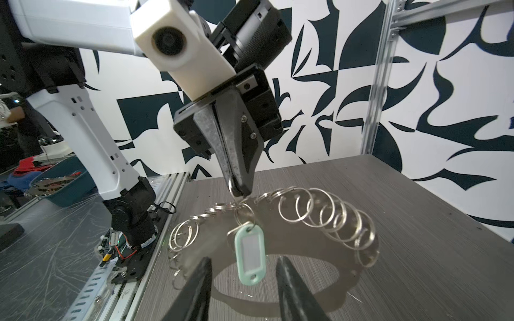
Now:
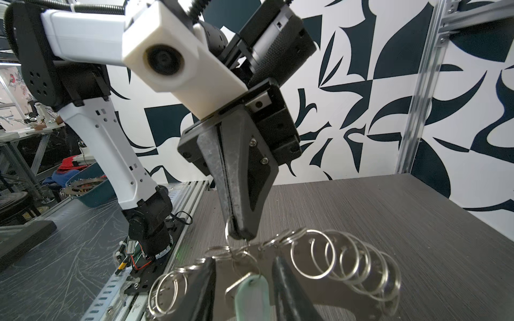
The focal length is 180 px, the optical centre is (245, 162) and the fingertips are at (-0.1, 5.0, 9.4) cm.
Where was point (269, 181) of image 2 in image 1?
[257, 153]
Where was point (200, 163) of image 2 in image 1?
[194, 140]
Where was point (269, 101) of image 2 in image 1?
[255, 83]
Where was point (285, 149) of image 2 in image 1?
[269, 126]
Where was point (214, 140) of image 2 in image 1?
[210, 116]
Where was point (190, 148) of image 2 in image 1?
[185, 126]
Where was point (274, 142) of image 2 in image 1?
[260, 121]
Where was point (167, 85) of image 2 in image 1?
[170, 65]
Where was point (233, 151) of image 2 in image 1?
[229, 125]
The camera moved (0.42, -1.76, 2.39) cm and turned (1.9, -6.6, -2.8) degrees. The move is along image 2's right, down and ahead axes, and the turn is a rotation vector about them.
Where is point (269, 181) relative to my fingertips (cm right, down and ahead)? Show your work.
Match in image 1: (257, 153)
Lens distortion: small, but non-square pixels can throw off triangulation
Depth ≈ 14.7 cm
Right of the camera ≈ 1.9 cm
Down from the camera ≈ 1.4 cm
From the fingertips = (right, down, depth) - fingertips = (1.9, 1.4, 14.7) - (-0.1, 5.0, 9.4) = (2.0, -3.6, 5.3) cm
Would the fingertips close on that exact spot? no
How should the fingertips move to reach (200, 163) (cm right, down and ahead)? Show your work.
Match in image 1: (194, 140)
Lens distortion: small, but non-square pixels can throw off triangulation
Depth ≈ 17.6 cm
Right of the camera = (x - centre x) × depth / focal length = (200 - 245) × 17.6 / 180 = -4.4 cm
Down from the camera = (y - centre y) × depth / focal length = (163 - 162) × 17.6 / 180 = 0.1 cm
From the fingertips = (right, down, depth) - fingertips = (-4.4, 0.1, 17.6) - (-0.1, 5.0, 9.4) = (-4.3, -4.9, 8.2) cm
Would the fingertips close on that exact spot? no
